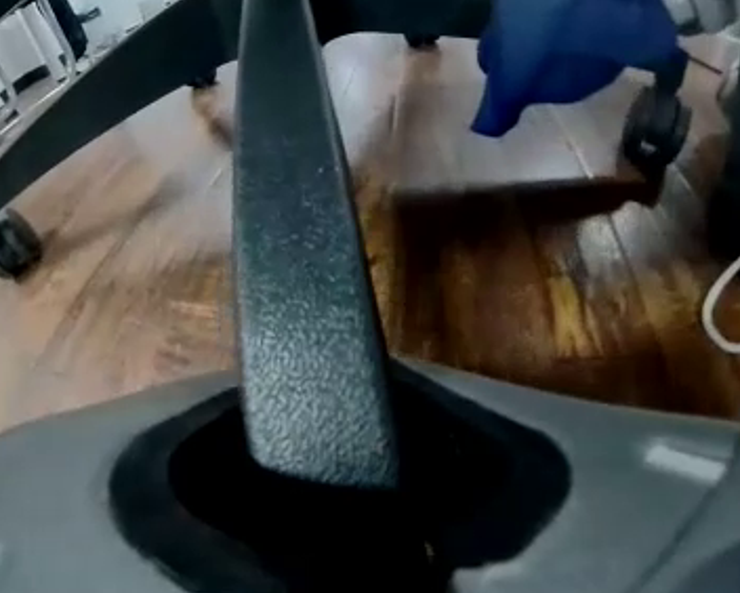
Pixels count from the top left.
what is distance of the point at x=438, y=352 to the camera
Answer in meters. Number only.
0.163
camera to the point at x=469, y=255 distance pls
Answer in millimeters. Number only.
193
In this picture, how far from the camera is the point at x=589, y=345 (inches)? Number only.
6.1
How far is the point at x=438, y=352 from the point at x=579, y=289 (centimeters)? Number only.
9.1
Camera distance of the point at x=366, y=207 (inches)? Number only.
8.9
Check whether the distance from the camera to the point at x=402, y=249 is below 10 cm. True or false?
False.
